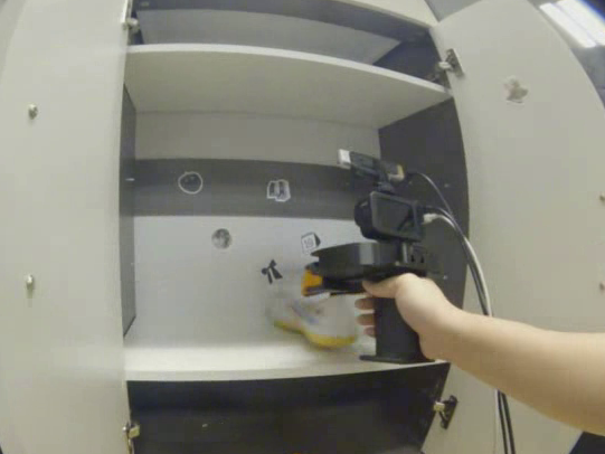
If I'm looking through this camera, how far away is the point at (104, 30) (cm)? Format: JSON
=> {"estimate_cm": 26.2}
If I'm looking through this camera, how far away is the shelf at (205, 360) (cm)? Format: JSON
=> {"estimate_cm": 37.1}
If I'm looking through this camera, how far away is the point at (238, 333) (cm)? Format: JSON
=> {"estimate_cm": 60.7}
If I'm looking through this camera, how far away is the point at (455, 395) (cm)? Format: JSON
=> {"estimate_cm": 43.4}
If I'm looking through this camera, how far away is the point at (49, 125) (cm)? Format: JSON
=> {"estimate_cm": 16.0}
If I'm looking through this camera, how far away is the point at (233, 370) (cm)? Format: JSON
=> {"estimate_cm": 34.9}
